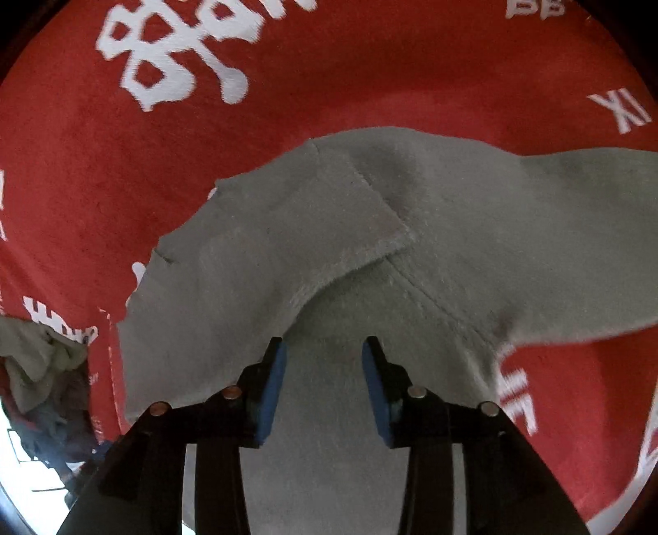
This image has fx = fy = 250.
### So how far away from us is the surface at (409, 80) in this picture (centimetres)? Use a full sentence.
The surface at (409, 80) lies at roughly 15.8 cm from the camera.

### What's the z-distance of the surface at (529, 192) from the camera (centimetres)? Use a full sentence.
From the lens, the surface at (529, 192) is about 12.0 cm away.

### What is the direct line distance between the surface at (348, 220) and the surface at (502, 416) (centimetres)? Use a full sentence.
The vector from the surface at (348, 220) to the surface at (502, 416) has a length of 13.8 cm.

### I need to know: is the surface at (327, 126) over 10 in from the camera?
no

